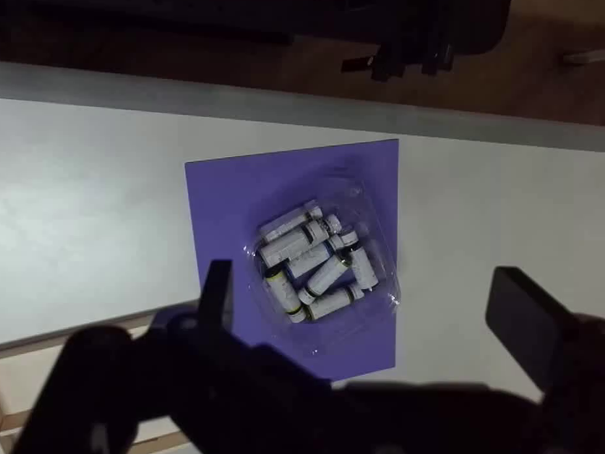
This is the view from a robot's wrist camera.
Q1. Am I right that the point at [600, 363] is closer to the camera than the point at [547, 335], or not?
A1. yes

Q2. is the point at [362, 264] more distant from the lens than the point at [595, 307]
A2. no

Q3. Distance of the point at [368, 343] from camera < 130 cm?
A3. yes

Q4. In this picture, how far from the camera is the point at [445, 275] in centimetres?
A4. 67.9 cm

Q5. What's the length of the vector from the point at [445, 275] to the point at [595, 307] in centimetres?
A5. 29.6 cm

